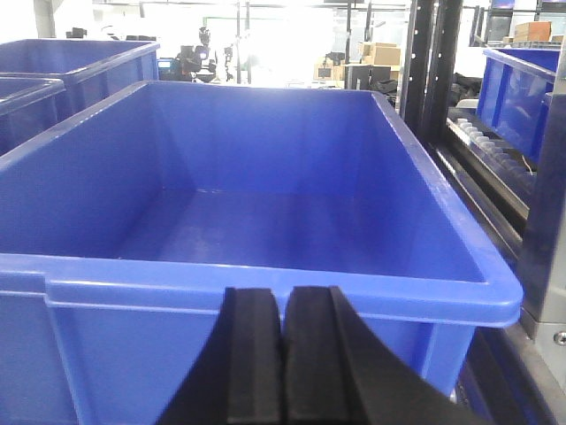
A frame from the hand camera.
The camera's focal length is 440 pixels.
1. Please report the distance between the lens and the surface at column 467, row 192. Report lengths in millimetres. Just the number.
742
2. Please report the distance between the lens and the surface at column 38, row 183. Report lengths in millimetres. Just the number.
373
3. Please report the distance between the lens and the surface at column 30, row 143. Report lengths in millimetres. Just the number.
380
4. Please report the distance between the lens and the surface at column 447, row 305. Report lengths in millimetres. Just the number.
215
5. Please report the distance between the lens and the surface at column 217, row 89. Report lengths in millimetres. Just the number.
638
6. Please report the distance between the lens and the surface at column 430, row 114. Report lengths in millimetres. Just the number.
945
